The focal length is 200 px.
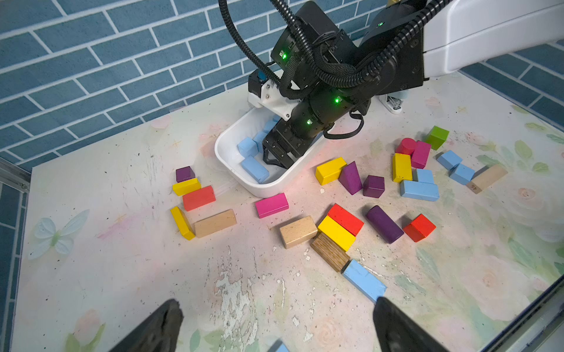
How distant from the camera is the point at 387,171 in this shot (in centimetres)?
41.2

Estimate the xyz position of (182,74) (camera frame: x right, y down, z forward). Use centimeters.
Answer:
(-23.9, -27.4, 50.4)

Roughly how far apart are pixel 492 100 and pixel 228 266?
2.390 feet

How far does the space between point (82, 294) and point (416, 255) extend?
0.563 metres

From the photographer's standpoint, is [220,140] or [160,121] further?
[160,121]

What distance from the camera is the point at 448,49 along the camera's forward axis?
16.5 centimetres

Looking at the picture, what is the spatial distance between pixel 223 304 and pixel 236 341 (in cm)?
5.1

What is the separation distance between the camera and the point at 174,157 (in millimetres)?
461

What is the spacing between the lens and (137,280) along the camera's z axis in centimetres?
33.4

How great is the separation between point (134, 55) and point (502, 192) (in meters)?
0.799

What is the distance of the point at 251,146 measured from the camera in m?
0.424

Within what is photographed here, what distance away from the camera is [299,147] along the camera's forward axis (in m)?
0.314

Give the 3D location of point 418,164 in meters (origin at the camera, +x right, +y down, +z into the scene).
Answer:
(0.292, -0.046, 0.401)

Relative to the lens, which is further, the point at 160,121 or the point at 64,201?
the point at 160,121

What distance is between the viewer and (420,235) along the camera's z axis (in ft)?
1.069

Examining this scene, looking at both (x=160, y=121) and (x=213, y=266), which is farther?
(x=160, y=121)

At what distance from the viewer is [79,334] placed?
30.1 cm

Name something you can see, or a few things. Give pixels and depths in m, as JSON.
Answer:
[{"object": "table", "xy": [122, 274], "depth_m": 0.340}]
